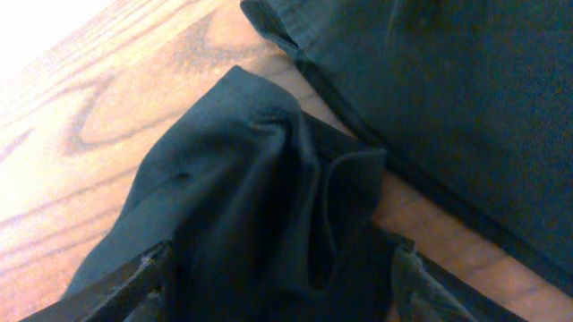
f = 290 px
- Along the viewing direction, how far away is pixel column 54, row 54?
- 20.8 centimetres.
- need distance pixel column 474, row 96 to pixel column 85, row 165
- It's about 19.5 centimetres.
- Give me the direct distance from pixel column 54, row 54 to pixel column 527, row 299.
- I'd say 29.4 centimetres.
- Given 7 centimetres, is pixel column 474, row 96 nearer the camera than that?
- nope
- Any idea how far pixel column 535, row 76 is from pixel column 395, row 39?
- About 4.7 centimetres.
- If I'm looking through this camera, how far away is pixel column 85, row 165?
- 16.8 centimetres, roughly.
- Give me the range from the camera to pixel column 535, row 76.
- About 9.3 centimetres from the camera.
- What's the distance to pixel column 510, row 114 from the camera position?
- Looks like 9.4 centimetres.
